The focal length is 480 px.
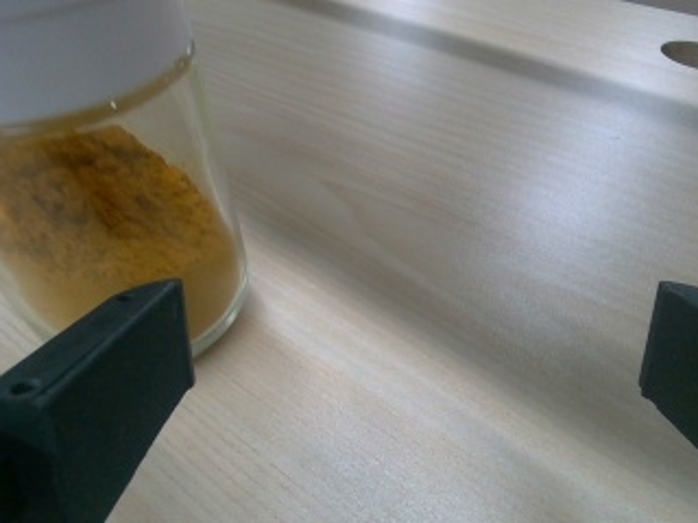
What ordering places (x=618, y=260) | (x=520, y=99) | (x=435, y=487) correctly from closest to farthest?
(x=435, y=487)
(x=618, y=260)
(x=520, y=99)

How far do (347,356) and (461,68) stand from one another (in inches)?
10.53

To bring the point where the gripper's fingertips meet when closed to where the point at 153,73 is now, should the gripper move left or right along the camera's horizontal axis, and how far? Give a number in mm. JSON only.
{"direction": "left", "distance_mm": 61}

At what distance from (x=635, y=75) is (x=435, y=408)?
1.065ft

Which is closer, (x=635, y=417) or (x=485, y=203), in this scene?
(x=635, y=417)

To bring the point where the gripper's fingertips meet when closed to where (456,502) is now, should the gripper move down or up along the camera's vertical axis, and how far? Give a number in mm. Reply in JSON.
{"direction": "down", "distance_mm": 67}

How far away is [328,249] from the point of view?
221mm

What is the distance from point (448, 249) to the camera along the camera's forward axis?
0.721ft

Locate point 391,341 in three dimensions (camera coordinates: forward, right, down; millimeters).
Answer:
(184, 17, 31)

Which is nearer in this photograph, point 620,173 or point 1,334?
point 1,334

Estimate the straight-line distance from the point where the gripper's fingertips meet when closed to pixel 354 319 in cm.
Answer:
8.3

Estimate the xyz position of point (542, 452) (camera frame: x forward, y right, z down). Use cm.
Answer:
(15.2, 6.3, 6.3)

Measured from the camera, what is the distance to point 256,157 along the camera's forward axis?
276 millimetres

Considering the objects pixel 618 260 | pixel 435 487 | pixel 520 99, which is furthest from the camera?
pixel 520 99

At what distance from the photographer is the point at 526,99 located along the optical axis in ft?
1.053

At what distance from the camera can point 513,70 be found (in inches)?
13.89

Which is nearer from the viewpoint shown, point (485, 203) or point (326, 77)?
point (485, 203)

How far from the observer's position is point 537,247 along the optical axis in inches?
8.67

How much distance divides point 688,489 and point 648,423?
2.2 cm

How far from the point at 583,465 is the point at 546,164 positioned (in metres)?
0.175

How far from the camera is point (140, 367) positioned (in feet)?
0.255

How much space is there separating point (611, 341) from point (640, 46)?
0.325 m

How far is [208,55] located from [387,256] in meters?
0.256

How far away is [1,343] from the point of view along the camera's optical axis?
0.607ft

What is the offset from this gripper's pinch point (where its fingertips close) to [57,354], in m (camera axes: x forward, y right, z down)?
(-0.045, -0.054, 0.006)

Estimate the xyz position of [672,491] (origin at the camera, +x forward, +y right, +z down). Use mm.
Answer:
(142, 101, 72)

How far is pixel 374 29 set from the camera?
0.408m
